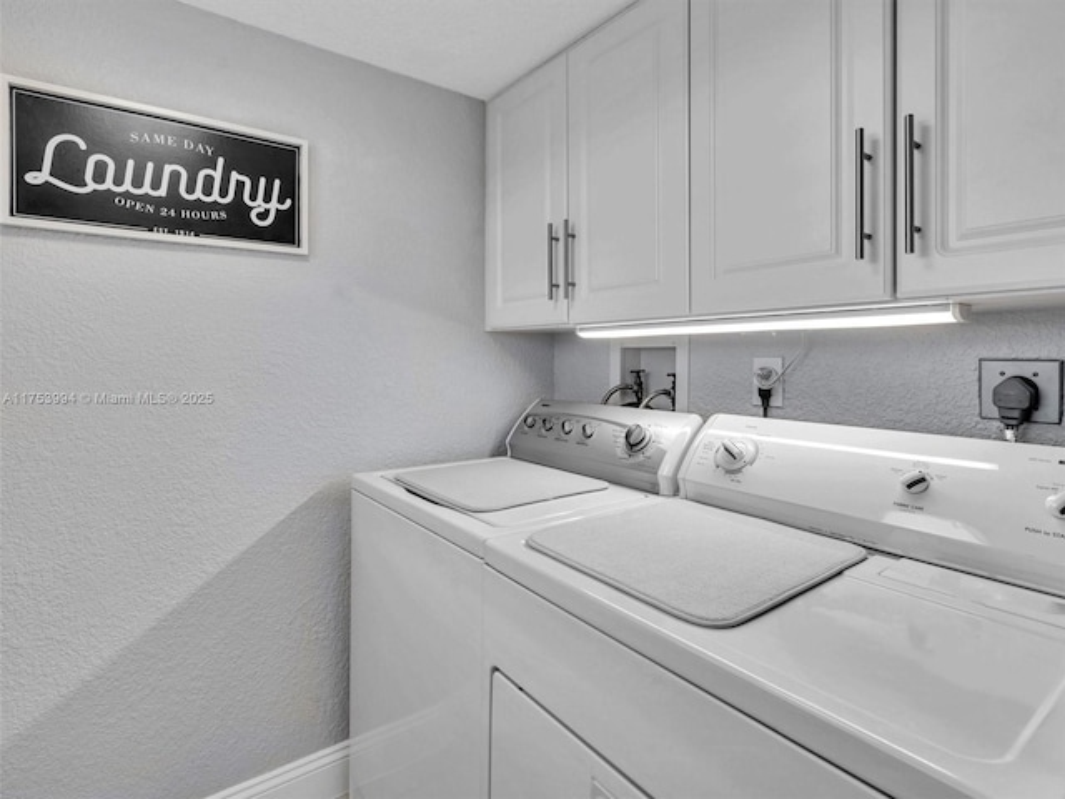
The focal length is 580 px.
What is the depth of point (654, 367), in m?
1.811
